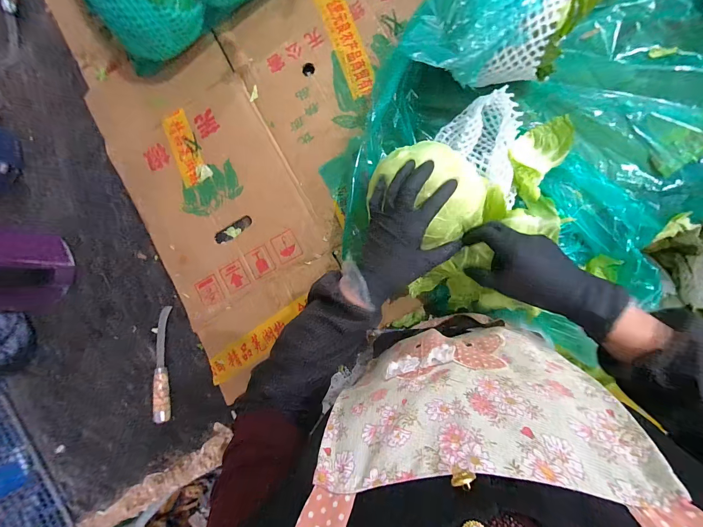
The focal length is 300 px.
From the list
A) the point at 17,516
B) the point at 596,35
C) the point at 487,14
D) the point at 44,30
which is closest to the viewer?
the point at 487,14

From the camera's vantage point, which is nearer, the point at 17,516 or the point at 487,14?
the point at 487,14

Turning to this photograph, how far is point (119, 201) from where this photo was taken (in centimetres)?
60.4

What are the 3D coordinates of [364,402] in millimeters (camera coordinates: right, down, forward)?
(11, 118, 257)

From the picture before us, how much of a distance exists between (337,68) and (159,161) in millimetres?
367

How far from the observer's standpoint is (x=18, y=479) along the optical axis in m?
0.549

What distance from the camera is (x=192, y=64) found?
559mm

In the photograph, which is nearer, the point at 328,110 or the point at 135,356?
the point at 328,110

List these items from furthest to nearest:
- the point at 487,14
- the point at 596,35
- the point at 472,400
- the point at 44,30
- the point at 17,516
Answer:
the point at 44,30 > the point at 17,516 > the point at 596,35 > the point at 487,14 > the point at 472,400

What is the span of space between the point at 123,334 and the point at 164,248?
0.195 meters

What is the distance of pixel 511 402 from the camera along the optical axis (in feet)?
0.690

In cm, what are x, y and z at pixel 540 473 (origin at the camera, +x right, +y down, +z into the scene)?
(10.6, 11.7, 16.9)

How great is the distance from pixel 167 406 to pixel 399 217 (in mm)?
544

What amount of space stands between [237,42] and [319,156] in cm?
26.2

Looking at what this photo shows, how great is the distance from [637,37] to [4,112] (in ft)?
3.791

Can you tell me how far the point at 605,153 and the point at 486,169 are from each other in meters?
0.183

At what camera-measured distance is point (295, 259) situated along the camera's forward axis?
53.4cm

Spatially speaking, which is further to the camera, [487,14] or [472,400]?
[487,14]

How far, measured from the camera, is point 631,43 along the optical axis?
45.7 centimetres

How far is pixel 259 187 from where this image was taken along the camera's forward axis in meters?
0.548

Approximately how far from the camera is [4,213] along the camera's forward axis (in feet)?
2.327

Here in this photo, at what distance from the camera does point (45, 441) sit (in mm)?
597

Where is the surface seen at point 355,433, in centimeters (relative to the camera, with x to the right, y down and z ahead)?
(0.3, 13.0, 23.2)
